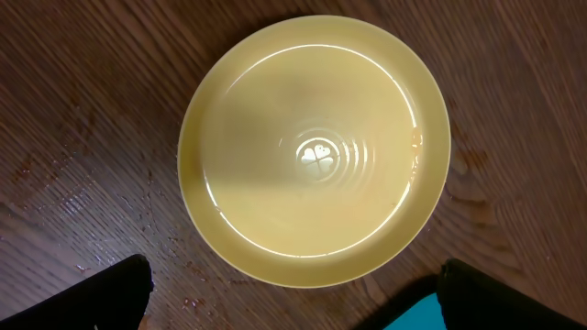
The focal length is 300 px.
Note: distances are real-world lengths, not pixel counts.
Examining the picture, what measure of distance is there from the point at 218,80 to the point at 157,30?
5.5cm

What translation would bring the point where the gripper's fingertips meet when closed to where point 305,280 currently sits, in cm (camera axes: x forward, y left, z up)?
(13.0, -0.9, -5.3)

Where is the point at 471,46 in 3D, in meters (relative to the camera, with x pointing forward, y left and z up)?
(0.230, -0.137, 0.093)

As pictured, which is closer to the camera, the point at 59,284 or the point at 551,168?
the point at 59,284

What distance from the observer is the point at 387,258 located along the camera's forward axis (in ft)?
0.75

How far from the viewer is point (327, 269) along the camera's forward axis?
23.3 centimetres

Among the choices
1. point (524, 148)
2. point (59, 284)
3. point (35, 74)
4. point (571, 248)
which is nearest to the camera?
point (35, 74)

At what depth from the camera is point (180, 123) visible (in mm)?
205

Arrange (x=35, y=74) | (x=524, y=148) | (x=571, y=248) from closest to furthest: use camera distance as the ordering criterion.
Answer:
1. (x=35, y=74)
2. (x=524, y=148)
3. (x=571, y=248)

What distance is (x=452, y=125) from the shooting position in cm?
24.2

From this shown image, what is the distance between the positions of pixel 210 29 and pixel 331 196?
146 millimetres

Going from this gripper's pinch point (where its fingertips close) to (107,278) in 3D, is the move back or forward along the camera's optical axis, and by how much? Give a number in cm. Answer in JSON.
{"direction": "back", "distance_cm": 2.0}

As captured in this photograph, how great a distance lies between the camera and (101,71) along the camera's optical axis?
7.45 inches

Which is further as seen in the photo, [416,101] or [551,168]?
[551,168]

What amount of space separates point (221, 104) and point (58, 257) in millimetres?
162

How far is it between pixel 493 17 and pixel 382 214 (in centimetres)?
17.5

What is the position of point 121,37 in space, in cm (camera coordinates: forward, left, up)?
(18.7, 11.0, 8.2)

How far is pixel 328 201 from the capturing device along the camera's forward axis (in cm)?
23.3

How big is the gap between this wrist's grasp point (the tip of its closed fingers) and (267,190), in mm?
129

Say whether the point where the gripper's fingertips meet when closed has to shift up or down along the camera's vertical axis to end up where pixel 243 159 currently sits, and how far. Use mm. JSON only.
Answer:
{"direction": "up", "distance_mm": 39}

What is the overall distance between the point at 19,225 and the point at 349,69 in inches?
9.90

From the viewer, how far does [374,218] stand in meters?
0.24

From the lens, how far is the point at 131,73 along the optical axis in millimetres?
192

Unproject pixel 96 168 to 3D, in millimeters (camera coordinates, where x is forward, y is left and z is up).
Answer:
(202, 136, -1)

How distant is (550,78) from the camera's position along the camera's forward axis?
0.25 metres

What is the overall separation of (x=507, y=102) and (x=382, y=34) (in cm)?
14.1

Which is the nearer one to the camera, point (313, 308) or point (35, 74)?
point (35, 74)
